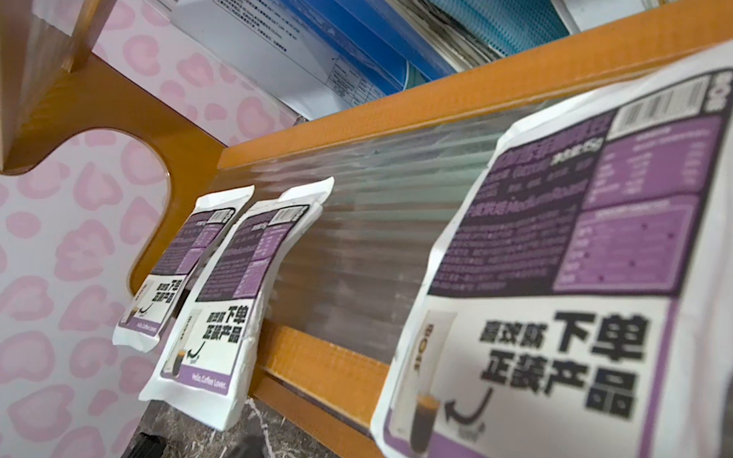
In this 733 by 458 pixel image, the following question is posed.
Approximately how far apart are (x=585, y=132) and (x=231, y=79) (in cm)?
79.8

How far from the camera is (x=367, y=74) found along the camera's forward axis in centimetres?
40.1

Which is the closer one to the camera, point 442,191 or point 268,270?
point 442,191

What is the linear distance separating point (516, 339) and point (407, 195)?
108 millimetres

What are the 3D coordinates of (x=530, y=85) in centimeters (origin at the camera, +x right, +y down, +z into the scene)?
(6.3, -5.1, 16.4)

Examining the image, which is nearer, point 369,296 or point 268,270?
point 369,296

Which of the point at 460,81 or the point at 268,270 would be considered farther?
the point at 268,270

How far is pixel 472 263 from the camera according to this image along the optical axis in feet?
0.411

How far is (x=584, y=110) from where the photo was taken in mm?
120

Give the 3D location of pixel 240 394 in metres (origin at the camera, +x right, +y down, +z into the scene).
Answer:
(-0.052, 0.065, 0.202)

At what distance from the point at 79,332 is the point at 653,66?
79.5cm

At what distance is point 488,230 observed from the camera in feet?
0.422

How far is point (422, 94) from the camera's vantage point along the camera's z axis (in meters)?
0.216

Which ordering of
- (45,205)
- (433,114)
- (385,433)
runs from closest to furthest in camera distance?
(385,433), (433,114), (45,205)

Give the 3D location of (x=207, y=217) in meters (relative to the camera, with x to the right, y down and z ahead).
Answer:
(-0.117, -0.009, 0.352)

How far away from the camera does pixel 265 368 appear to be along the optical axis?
21.3 centimetres

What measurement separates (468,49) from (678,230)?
211 millimetres

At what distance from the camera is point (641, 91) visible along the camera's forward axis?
108 mm

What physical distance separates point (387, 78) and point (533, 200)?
30.2cm

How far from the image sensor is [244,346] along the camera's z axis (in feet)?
0.680

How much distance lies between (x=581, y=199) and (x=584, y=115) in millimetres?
29

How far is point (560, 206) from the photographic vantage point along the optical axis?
10.9 centimetres

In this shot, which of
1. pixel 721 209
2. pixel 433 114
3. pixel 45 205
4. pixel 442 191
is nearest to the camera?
pixel 721 209
